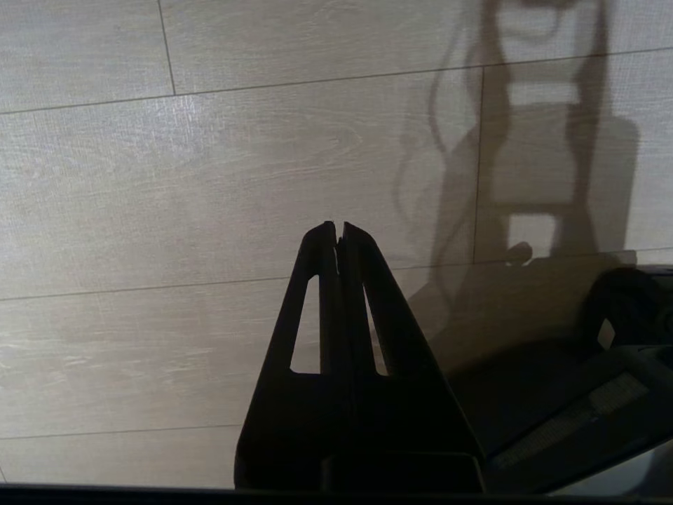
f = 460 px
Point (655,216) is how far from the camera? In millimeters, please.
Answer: That's 494 mm.
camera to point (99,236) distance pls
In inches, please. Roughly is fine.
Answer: Depth: 18 in.
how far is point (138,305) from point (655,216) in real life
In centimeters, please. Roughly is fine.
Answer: Best guess: 56 cm.
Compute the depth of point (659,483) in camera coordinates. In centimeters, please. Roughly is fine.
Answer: Estimated at 29 cm.
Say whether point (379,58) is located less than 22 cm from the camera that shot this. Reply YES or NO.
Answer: NO.
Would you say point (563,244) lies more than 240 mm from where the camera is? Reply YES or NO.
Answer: YES.
